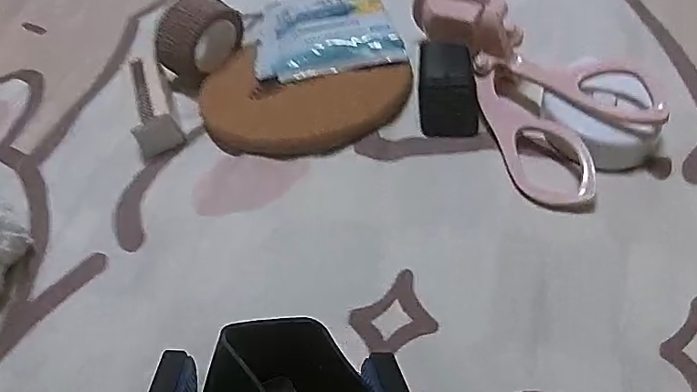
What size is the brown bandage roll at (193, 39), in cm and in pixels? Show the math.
Real span ≈ 4.2 cm
Edge pixels: (170, 70), (223, 1)
Span in pixels = √((223 - 170)² + (70 - 1)²) = 87 px
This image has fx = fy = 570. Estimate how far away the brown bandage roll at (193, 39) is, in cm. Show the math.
Depth = focal length · real span / span in pixels = 570 · 4.2 / 87 = 27.5 cm
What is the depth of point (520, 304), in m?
0.16
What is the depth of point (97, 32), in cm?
35.9
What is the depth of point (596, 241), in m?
0.17
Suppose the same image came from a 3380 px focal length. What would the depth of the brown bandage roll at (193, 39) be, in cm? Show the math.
Depth = focal length · real span / span in pixels = 3380 · 4.2 / 87 = 163.2 cm
